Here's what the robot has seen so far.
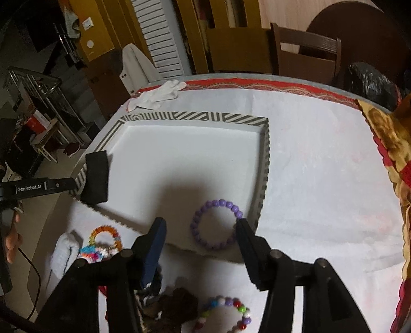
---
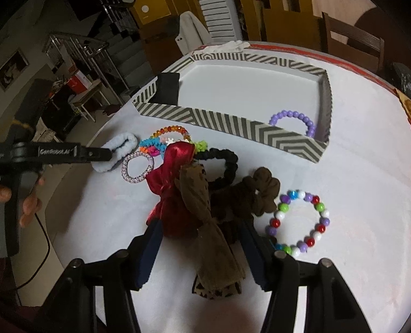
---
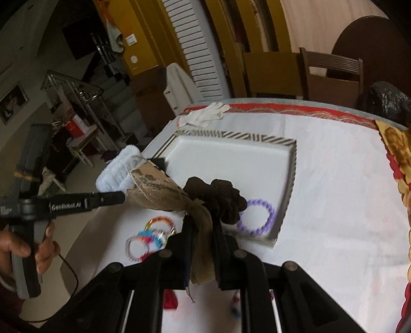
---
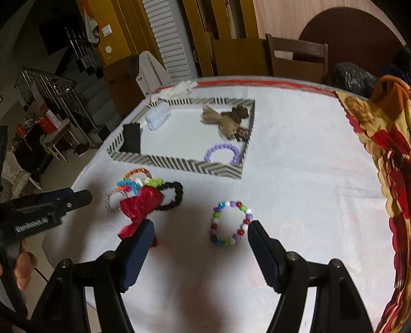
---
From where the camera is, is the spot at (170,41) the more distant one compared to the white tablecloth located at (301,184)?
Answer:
Yep.
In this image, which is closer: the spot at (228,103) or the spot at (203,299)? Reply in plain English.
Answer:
The spot at (203,299), it seems.
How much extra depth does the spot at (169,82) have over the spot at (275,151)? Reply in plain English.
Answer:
Something like 734 millimeters.
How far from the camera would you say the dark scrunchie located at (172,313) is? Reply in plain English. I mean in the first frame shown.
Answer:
The camera is 121 millimeters from the dark scrunchie located at (172,313).
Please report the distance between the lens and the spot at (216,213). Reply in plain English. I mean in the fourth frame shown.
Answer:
241 millimeters from the camera.
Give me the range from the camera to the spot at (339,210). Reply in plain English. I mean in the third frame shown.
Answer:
Roughly 216 millimeters from the viewpoint.
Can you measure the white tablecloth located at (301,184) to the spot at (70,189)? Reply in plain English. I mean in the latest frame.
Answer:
Straight line: 367 millimeters.
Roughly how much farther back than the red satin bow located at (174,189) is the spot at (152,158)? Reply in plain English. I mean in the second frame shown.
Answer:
I'd say 61 millimeters.
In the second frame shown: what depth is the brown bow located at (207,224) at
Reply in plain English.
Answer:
Close to 134 millimeters.
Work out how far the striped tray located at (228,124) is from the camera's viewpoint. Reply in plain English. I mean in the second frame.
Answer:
It's 204 millimeters away.
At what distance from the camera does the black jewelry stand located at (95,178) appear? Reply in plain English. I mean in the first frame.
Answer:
Roughly 252 millimeters.
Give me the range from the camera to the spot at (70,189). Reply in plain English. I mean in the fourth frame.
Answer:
It's 179 millimeters away.
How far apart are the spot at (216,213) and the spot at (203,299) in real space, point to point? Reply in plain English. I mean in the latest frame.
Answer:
Best guess: 128 millimeters.
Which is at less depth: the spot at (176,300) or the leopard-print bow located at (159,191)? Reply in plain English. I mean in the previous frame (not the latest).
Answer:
That's the leopard-print bow located at (159,191).
